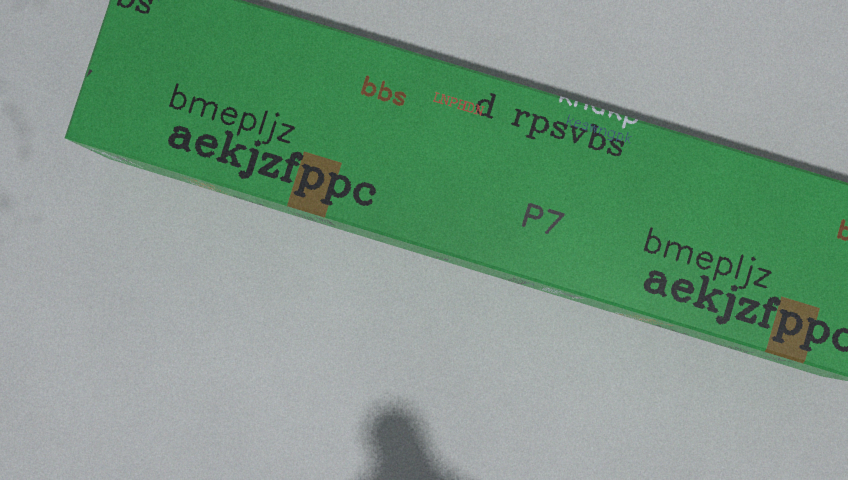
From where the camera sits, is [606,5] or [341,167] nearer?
[341,167]

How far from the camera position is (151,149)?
261mm

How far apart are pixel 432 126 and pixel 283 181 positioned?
3.9cm

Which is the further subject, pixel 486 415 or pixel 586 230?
pixel 486 415

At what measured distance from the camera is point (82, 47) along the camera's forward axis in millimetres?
302

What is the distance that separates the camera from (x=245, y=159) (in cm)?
26.0

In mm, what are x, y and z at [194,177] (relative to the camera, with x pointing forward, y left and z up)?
(261, 57, 15)

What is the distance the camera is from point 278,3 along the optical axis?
303 mm

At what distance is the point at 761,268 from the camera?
0.259m

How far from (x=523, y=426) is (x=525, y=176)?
0.076 metres

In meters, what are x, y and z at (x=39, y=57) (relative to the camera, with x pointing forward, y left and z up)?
(0.302, 0.110, 0.052)

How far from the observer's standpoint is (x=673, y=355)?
0.296 m

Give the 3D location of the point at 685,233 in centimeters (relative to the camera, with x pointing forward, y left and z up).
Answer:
(25.9, -6.4, 0.2)

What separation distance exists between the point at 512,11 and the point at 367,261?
0.271 feet

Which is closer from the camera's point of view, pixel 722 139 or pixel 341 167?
pixel 341 167

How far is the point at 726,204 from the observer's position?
10.22 inches

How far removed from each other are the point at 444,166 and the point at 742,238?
0.075 metres

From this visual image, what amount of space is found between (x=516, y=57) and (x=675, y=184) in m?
0.067

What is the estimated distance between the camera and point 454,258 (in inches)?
10.45

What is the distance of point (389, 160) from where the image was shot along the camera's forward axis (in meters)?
0.260
